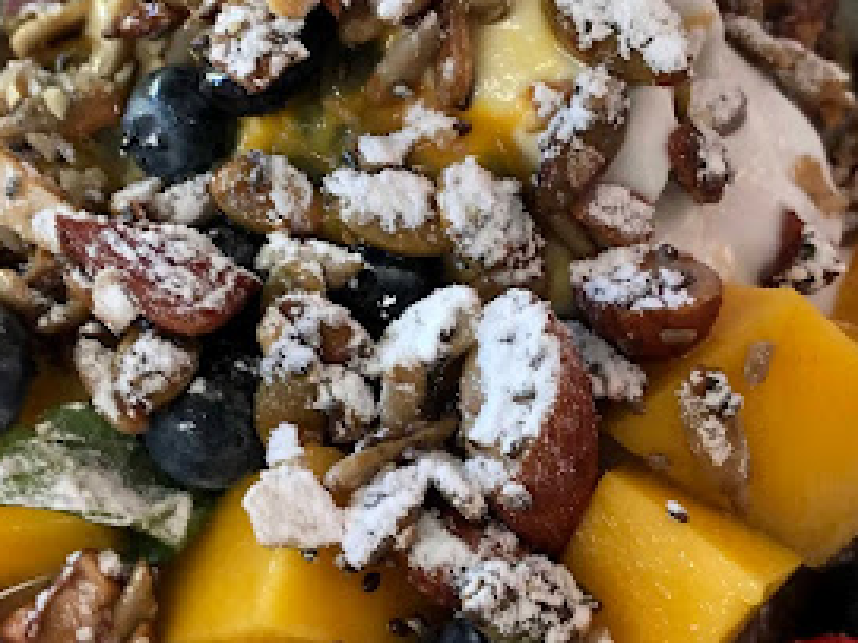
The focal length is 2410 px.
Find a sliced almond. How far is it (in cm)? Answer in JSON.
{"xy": [153, 273], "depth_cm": 17.9}
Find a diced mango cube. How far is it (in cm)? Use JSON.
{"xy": [660, 606], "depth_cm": 17.4}
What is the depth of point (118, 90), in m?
0.20
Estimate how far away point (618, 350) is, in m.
0.18
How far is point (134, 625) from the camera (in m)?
0.18
